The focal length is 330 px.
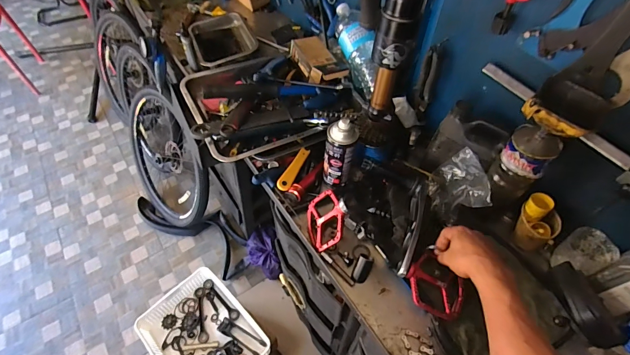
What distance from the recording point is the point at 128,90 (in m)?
1.894

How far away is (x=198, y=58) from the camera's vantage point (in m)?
1.004

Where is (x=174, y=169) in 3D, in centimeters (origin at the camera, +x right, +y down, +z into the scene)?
(-68.3, -3.7, 162.0)

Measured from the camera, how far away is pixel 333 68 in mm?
814

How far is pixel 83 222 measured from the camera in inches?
66.29

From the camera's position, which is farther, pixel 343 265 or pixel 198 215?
pixel 198 215

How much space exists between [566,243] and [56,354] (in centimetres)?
174.6

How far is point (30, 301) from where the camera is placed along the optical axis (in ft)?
4.756

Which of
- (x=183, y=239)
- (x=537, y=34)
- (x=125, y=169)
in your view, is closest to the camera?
(x=537, y=34)

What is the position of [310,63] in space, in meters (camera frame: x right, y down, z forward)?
(-0.010, -0.282, 0.825)

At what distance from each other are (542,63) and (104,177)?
80.82 inches

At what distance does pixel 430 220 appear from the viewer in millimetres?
726

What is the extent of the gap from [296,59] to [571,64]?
594 millimetres

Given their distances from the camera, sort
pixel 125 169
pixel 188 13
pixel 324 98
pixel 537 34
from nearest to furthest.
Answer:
pixel 537 34
pixel 324 98
pixel 188 13
pixel 125 169

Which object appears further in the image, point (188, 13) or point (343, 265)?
point (188, 13)

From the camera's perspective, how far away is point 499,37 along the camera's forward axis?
593mm

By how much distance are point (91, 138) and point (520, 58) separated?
7.361ft

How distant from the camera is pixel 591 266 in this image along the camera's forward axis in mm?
581

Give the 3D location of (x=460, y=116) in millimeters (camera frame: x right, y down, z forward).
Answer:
(285, -118, 651)

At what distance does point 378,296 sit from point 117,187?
1706 millimetres

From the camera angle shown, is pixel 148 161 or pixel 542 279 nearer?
pixel 542 279

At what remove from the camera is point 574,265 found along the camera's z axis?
59.4 cm

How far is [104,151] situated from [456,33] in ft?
6.612
